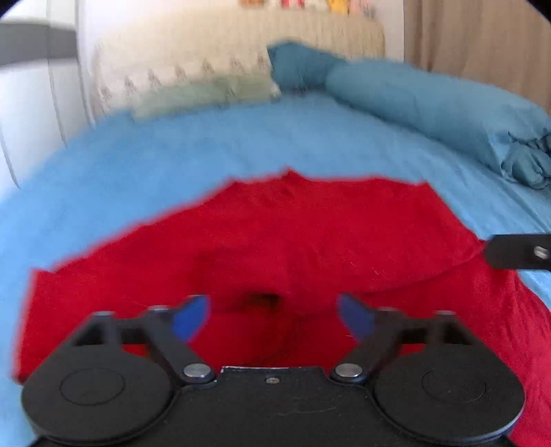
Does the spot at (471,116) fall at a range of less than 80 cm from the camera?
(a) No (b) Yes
b
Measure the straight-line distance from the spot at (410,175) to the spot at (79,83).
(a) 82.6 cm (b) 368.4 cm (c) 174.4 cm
c
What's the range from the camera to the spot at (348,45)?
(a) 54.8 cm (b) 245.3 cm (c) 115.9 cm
c
